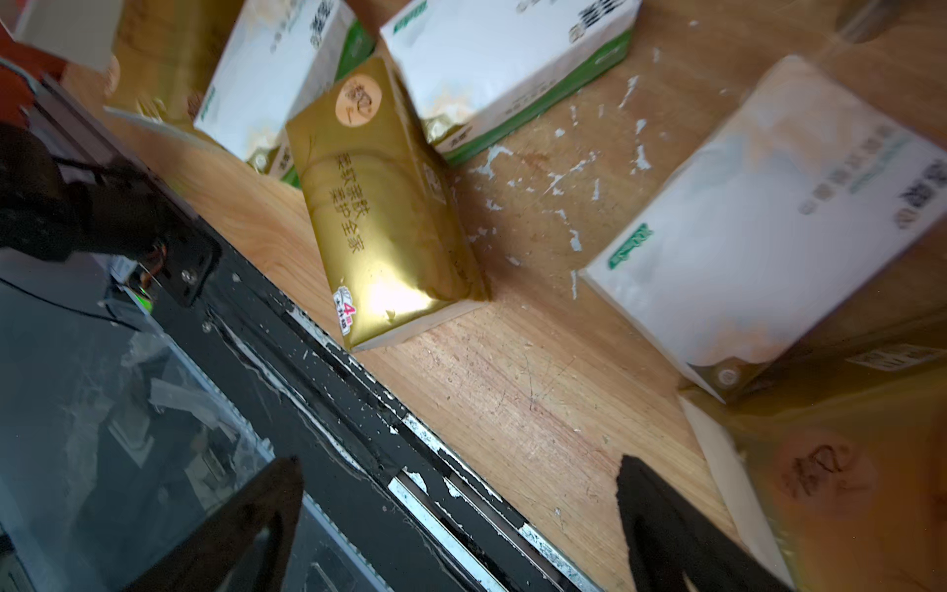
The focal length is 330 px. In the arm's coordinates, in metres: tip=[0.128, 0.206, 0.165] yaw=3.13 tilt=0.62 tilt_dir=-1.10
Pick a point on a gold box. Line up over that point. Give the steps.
Gold box: at (845, 462)
Going straight down, the gripper lands at: (532, 381)
Gap right in the image ~ 0.129 m
Gap up in the image ~ -0.010 m
Image right, in the arm's axes = (cos(yaw), sin(yaw)) = (cos(3.13), sin(3.13)) = (-1.000, 0.012)
Image up, in the arm's axes = (-sin(yaw), cos(yaw)) = (-0.012, -1.000)
Move = gap right * image right + gap up * image up = 0.129 * (-1.000, 0.012) + (-0.010) * (-0.012, -1.000) = (-0.129, 0.012) m
Goal = tip + move = (0.128, 0.206) + (-0.129, 0.012) = (-0.001, 0.218) m
Length of the move = sqrt((-0.129)**2 + 0.012**2) = 0.130 m
Already lined up (within 0.02 m)? 0.130 >= 0.02, so no
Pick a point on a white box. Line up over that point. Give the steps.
White box: at (768, 245)
Going straight down, the gripper lands at: (532, 381)
Gap right in the image ~ 0.115 m
Gap up in the image ~ 0.073 m
Image right, in the arm's axes = (cos(yaw), sin(yaw)) = (cos(3.13), sin(3.13)) = (-1.000, 0.012)
Image up, in the arm's axes = (-sin(yaw), cos(yaw)) = (-0.012, -1.000)
Move = gap right * image right + gap up * image up = 0.115 * (-1.000, 0.012) + 0.073 * (-0.012, -1.000) = (-0.116, -0.072) m
Goal = tip + move = (0.128, 0.206) + (-0.116, -0.072) = (0.012, 0.134) m
Length of the move = sqrt((-0.116)**2 + (-0.072)**2) = 0.137 m
Already lined up (within 0.02 m)? 0.137 >= 0.02, so no
